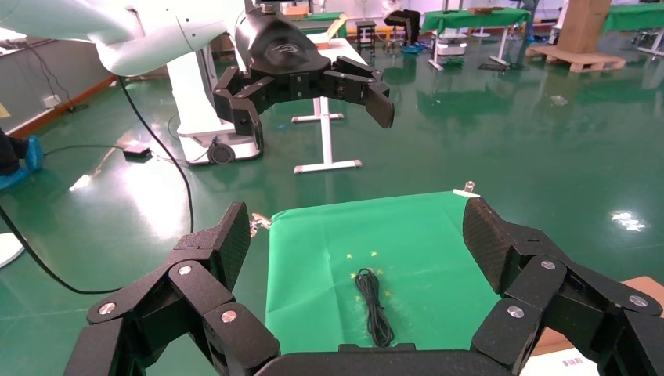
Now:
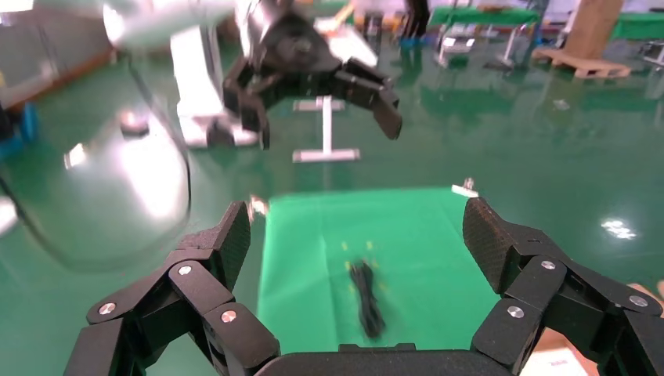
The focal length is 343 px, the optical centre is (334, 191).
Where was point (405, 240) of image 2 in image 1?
[408, 246]
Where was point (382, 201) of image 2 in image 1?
[384, 208]
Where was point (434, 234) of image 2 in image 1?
[437, 238]
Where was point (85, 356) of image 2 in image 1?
on the gripper
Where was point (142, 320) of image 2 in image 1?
on the gripper
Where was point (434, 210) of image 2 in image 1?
[437, 214]
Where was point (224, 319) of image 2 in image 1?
on the gripper
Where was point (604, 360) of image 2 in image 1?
on the gripper
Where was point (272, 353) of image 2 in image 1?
on the gripper
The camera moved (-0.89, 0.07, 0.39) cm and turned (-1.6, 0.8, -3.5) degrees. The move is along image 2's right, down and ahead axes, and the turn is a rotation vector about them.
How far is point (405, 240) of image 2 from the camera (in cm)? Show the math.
Same point in image 1: (408, 246)
Lens distortion: small
Corrected for the turn = (408, 246) rotated by (1.6, -0.8, 3.5) degrees = (400, 240)
Disparity in x = 400 - 405 = -5 px, too small to triangulate
Estimated depth: about 73.9 cm
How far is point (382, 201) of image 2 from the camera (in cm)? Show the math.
Same point in image 1: (384, 208)
Lens distortion: small
Corrected for the turn = (384, 208) rotated by (1.6, -0.8, 3.5) degrees = (378, 201)
Disparity in x = 378 - 382 = -4 px, too small to triangulate
Estimated depth: about 82.8 cm
